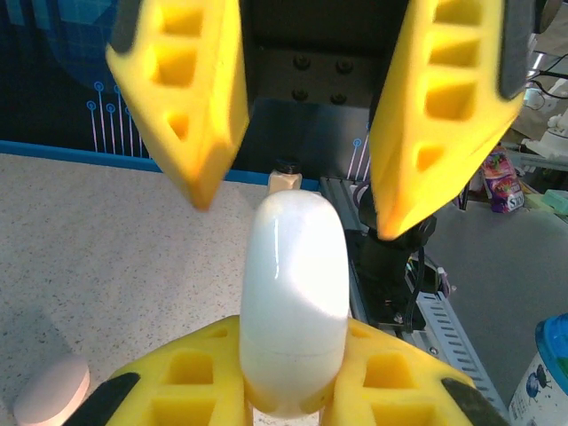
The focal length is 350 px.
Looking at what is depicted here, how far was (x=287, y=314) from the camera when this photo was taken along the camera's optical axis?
5.6 centimetres

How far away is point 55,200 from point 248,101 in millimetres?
531

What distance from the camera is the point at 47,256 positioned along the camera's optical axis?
42.7 centimetres

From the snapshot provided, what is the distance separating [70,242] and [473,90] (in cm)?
50.3

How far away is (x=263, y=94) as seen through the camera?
146mm

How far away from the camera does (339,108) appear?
0.682 m

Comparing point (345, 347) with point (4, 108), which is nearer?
point (345, 347)

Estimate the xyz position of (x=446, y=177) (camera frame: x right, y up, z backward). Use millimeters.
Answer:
(34, 7, -72)

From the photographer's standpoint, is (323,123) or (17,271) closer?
(17,271)

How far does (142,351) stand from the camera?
1.098 ft

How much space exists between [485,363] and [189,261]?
1.236 feet

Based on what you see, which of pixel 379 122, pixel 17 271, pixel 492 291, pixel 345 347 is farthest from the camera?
pixel 492 291

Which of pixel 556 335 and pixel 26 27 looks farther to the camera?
pixel 26 27

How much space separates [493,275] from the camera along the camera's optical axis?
0.535 metres

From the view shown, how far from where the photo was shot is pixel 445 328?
420 mm

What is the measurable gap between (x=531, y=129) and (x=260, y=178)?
926mm

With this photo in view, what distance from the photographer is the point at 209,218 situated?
1.810ft

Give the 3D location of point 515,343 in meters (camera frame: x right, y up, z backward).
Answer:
(0.284, -0.161, -0.419)

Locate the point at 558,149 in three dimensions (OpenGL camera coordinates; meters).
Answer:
(0.849, 0.195, -1.056)

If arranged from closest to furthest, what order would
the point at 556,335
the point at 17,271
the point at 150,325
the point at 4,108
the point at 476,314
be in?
the point at 556,335
the point at 150,325
the point at 17,271
the point at 476,314
the point at 4,108

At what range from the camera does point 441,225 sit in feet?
2.127

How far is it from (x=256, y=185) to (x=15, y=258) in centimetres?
39.2

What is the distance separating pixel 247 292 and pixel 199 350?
0.062 ft
